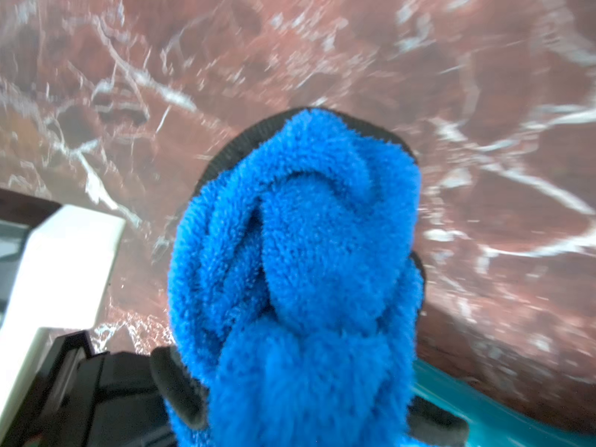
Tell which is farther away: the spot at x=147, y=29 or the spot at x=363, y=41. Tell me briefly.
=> Probably the spot at x=147, y=29.
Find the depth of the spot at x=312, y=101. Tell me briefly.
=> Its depth is about 16.0 cm.
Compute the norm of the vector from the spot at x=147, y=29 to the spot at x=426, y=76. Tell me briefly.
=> About 19.6 cm apart.
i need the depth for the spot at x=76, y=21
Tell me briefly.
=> 19.4 cm.
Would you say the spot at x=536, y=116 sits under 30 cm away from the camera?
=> Yes
